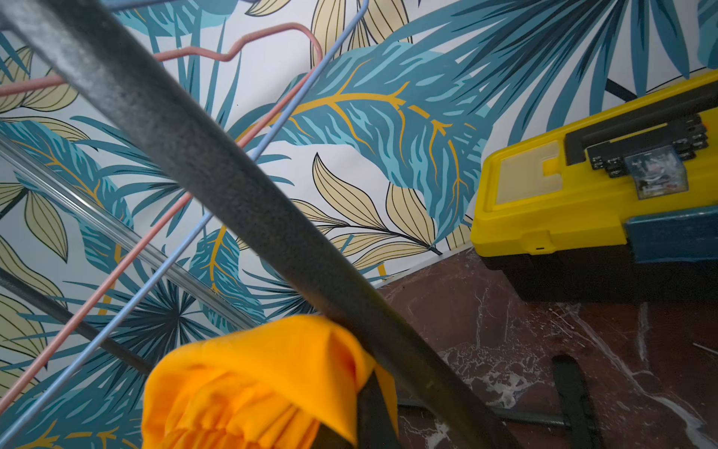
Using depth, how far is the spot at pixel <635, 304> from the spot at pixel <511, 75>?
A. 72.7 centimeters
B. 34.4 centimeters
-> B
Out of the spot at pixel <186, 46> and the spot at pixel <635, 304>, which is closer in?
A. the spot at pixel <186, 46>
B. the spot at pixel <635, 304>
-> B
If you stretched a string from the spot at pixel <637, 219> straight to the spot at pixel <637, 188>, how long would it be?
A. 6.7 centimeters
B. 13.0 centimeters
C. 3.4 centimeters
-> C
